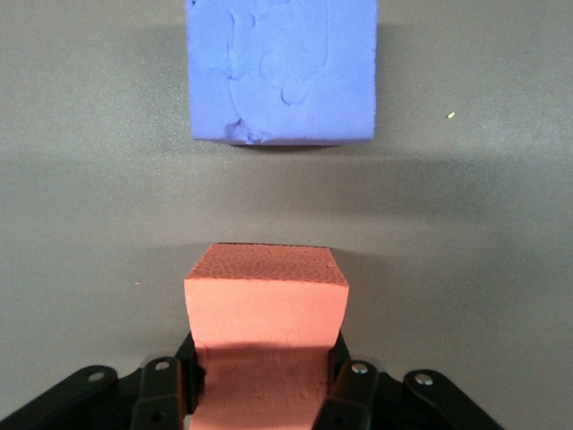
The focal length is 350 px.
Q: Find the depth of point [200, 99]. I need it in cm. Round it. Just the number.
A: 11
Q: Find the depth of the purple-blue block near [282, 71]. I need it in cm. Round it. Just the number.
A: 11
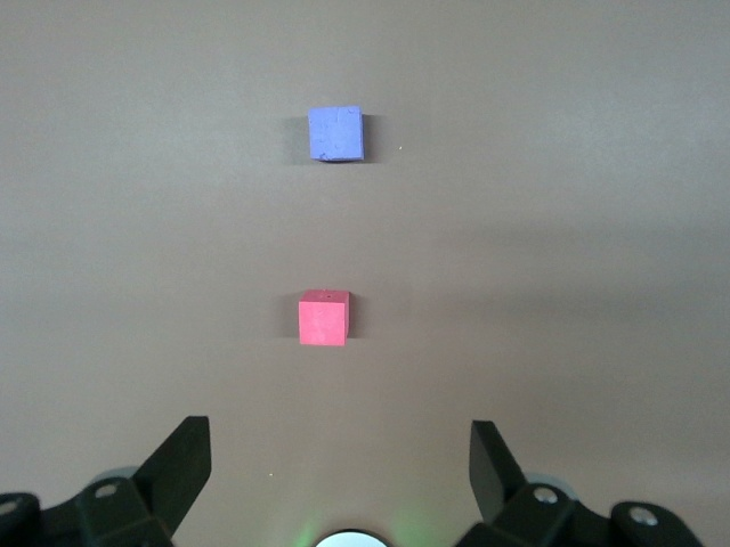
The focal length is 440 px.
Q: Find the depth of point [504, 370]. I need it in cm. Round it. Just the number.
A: 64
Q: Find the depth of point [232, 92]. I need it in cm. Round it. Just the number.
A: 57
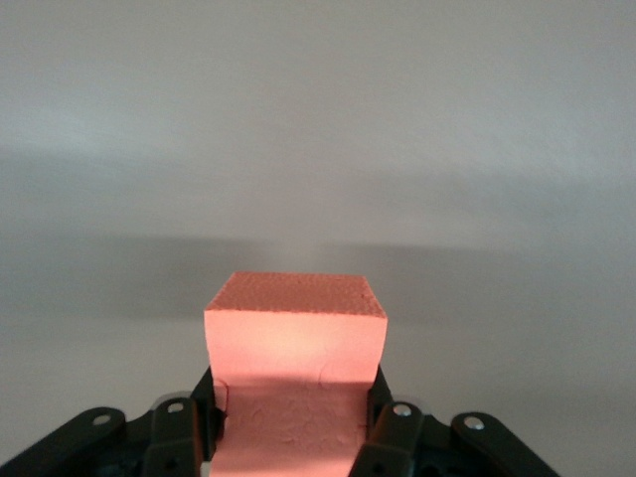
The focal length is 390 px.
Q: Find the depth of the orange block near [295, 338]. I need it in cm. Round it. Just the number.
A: 12
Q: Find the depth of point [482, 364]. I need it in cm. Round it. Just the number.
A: 33
